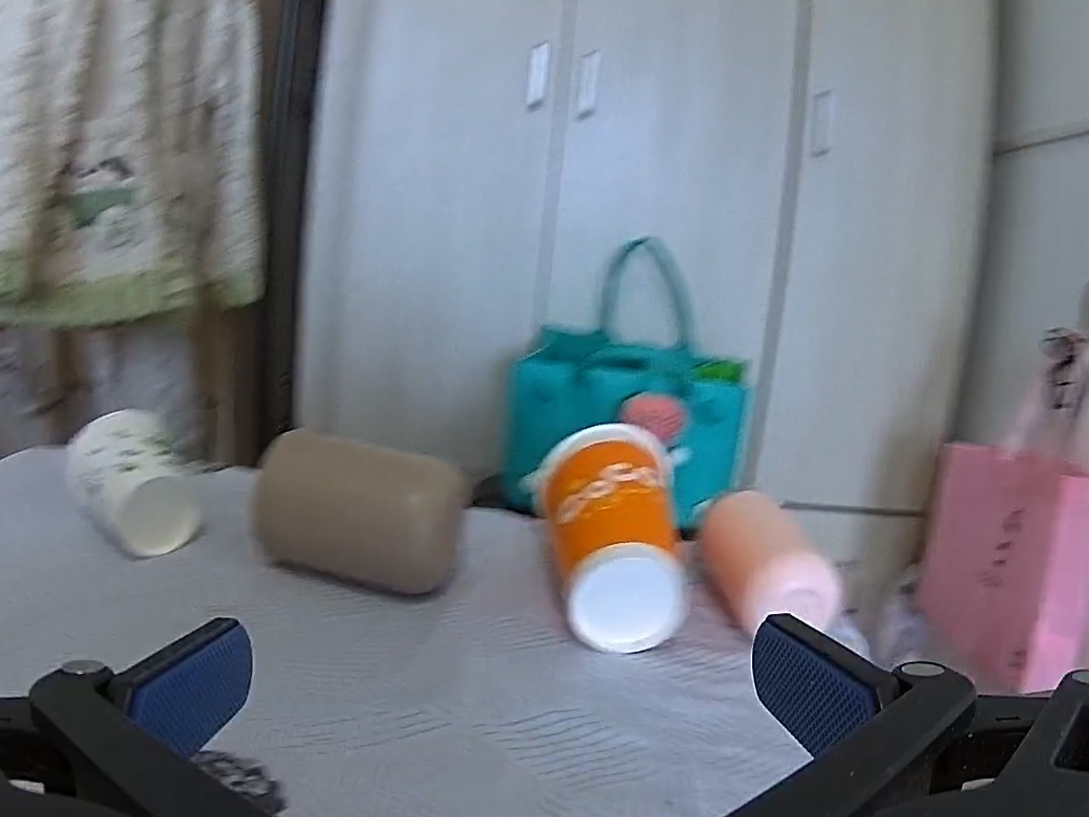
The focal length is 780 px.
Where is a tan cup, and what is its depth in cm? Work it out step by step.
Position in the image: (362, 512)
Edges: (254, 491), (460, 536)
Size in the image = sqrt((460 - 254)^2 + (536 - 491)^2) = 211 px
Real size: about 11.7 cm
Depth = focal length * real size / size in the image = 780 * 11.7 / 211 = 43.3 cm
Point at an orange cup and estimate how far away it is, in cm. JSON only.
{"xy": [618, 546], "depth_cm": 39.1}
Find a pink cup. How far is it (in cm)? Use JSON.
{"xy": [768, 562], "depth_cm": 41.0}
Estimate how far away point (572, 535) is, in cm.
42.2
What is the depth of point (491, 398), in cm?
117.0
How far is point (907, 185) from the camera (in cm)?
105.0
